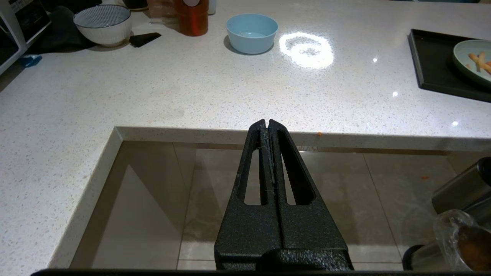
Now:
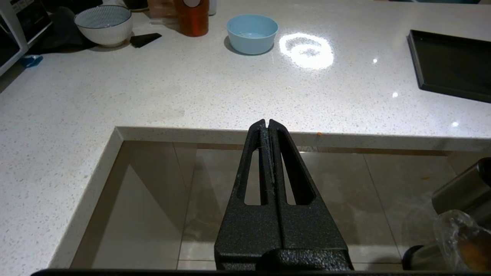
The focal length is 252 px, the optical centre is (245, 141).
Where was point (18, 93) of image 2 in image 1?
[17, 93]
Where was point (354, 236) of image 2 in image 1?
[354, 236]
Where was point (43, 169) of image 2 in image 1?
[42, 169]
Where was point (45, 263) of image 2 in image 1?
[44, 264]
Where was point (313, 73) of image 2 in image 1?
[313, 72]
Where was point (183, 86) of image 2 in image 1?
[183, 85]
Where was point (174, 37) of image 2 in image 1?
[173, 36]
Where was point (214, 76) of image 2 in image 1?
[214, 75]
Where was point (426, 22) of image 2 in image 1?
[426, 21]
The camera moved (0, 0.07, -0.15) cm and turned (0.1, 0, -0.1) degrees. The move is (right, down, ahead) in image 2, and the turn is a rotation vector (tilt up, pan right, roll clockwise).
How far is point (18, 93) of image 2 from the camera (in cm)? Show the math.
Same point in image 1: (17, 93)
Lens distortion: small
Corrected for the turn = (17, 93) rotated by (-0.1, 0, 0.1) degrees = (17, 93)
Disparity in x = 17 - 18 = -1 px, too small to triangulate
Estimated depth ~ 46.0 cm
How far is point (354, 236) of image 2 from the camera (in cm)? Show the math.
Same point in image 1: (354, 236)
Lens distortion: small
Corrected for the turn = (354, 236) rotated by (-0.1, 0, 0.1) degrees = (354, 237)
Disparity in y = 237 - 236 = 1 px, too small to triangulate
Estimated depth ~ 119.4 cm
